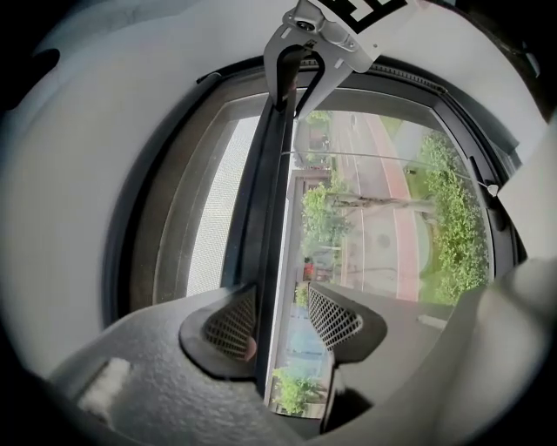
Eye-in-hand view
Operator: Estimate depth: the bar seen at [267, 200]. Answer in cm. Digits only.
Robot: 11
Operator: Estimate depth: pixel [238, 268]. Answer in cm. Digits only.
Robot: 10
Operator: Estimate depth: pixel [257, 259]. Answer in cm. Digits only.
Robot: 10
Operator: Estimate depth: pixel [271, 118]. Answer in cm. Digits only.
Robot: 14
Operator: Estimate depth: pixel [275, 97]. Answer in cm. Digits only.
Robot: 14
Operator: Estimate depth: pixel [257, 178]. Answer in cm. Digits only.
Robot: 12
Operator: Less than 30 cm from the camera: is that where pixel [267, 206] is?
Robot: Yes.
